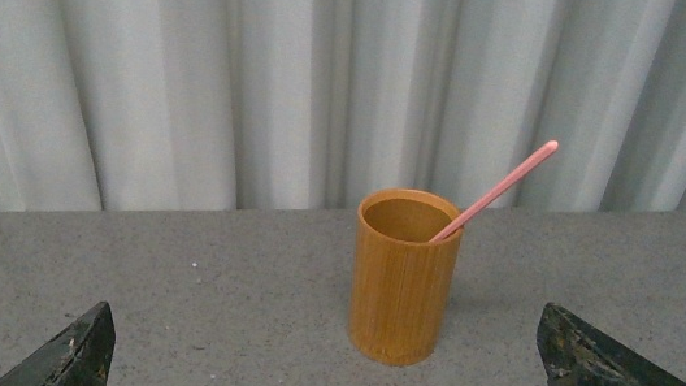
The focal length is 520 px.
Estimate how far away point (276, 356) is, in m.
0.447
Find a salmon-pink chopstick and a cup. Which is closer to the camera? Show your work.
Salmon-pink chopstick: pixel (551, 147), depth ≈ 32.6 cm
Cup: pixel (400, 272), depth ≈ 38.7 cm
Comparison: 32.6 < 38.7
Closer: salmon-pink chopstick
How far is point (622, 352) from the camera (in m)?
0.083
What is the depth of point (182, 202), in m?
0.644
